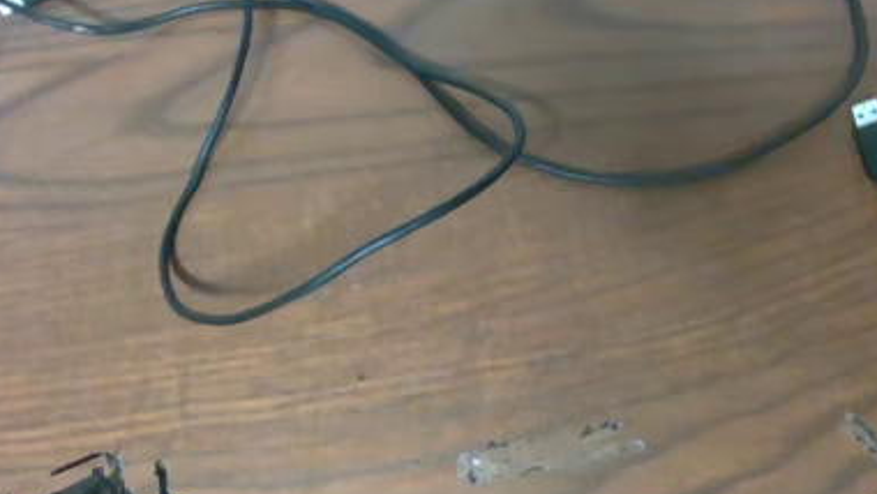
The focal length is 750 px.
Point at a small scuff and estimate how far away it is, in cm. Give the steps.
Location: (568, 448)
Endpoints: (457, 467), (632, 438)
Apparent span = sqrt((632 - 457)^2 + (467 - 438)^2) = 177 px
Actual span: about 7.8 cm
Depth = focal length * actual span / apparent span = 750 * 7.8 / 177 = 33.1 cm
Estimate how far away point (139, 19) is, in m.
0.41
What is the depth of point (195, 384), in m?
0.35
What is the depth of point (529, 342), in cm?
34.2
